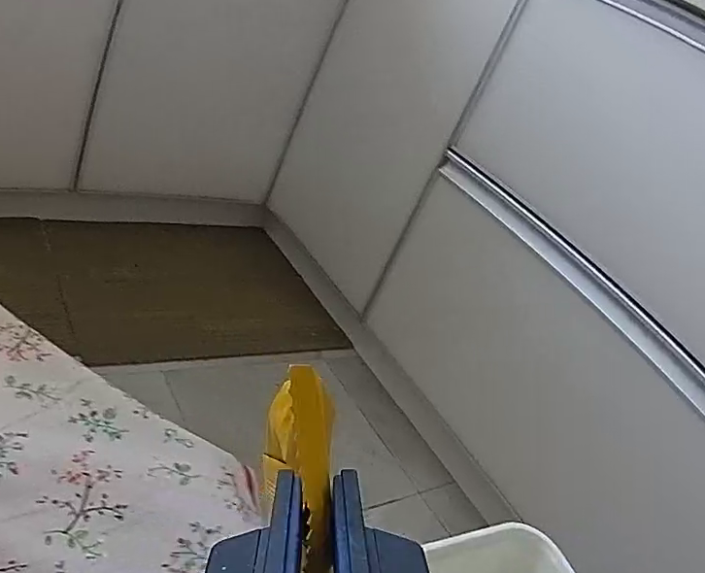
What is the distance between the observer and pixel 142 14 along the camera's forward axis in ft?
2.794

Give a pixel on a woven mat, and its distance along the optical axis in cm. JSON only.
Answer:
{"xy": [148, 283], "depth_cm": 99.0}

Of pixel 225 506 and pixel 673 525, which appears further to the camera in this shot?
pixel 673 525

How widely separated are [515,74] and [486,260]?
10.19 inches

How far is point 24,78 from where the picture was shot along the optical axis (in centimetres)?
80.6

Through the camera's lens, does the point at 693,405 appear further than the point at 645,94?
No

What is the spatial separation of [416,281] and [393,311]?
0.068m

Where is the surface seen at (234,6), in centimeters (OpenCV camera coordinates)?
(-19.3, -48.0, 92.8)

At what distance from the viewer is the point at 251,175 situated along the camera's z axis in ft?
3.862

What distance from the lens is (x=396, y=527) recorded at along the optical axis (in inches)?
30.19

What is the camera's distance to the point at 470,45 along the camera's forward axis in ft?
2.669

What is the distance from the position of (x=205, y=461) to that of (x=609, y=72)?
616 mm

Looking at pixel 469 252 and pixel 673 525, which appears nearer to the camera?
pixel 673 525

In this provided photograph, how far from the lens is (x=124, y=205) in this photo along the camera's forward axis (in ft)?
3.530

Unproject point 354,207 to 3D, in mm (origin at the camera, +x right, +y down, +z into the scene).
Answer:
(5, -135, 1015)

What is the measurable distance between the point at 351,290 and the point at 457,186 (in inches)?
11.20

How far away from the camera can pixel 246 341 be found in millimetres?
974

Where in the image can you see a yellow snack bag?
(298, 428)

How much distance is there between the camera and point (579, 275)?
68.6 cm
